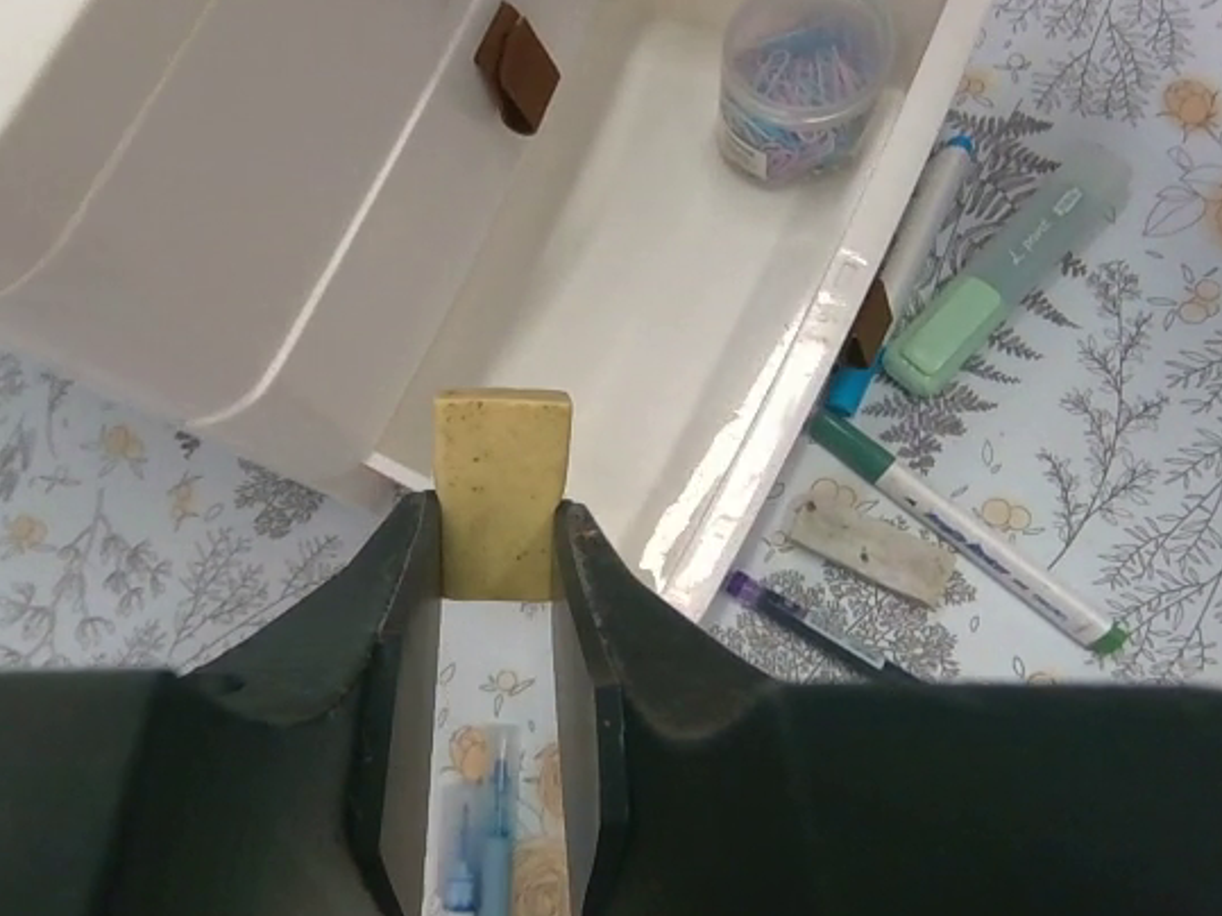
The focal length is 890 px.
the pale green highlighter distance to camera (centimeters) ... 33.0
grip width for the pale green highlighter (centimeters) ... 2.3
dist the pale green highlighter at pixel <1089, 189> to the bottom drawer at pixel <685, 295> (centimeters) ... 15.4
